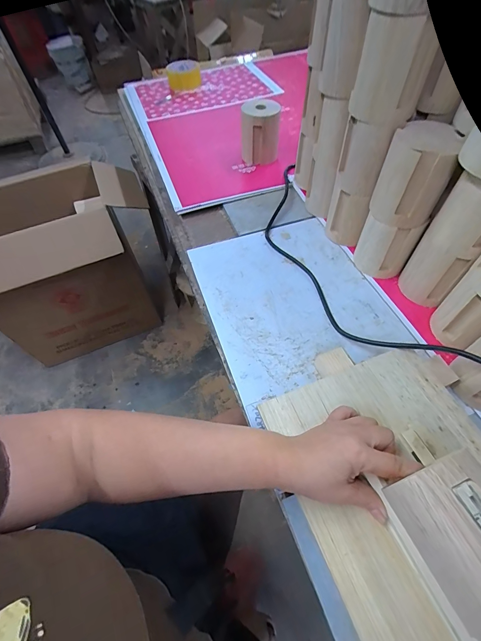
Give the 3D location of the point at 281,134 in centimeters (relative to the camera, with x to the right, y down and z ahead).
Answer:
(10.4, -47.2, 78.9)

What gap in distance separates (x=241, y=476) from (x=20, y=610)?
164 mm

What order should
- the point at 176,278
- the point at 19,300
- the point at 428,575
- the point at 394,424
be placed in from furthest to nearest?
1. the point at 176,278
2. the point at 19,300
3. the point at 394,424
4. the point at 428,575

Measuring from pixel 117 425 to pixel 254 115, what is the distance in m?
0.651

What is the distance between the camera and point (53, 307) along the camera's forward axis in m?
0.972

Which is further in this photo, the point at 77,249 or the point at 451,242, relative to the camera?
the point at 77,249

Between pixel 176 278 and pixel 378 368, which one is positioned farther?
pixel 176 278

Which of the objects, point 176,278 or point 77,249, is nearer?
point 77,249

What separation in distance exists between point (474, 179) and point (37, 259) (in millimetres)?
883

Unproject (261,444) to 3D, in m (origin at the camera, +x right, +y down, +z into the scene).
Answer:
(0.019, 0.112, 0.283)

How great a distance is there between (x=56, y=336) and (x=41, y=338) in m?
0.044

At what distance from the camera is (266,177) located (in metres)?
0.681

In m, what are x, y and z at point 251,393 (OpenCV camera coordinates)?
(0.014, 0.093, 0.396)

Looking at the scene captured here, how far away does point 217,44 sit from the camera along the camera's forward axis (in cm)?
176.5

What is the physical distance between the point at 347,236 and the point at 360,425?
333 millimetres

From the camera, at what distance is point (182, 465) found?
26.2cm

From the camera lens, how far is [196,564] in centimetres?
38.8

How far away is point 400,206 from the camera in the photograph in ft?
1.321

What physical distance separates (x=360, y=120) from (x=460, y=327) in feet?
0.967

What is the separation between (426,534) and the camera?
234 mm

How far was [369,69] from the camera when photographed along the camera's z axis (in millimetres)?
355

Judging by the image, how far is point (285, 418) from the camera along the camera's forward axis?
347mm

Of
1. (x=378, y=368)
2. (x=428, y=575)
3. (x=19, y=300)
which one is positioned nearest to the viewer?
(x=428, y=575)
